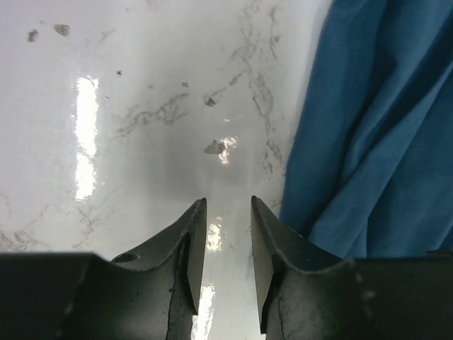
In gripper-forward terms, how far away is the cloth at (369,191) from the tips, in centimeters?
1.3 cm.
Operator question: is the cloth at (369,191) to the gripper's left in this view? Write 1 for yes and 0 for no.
0
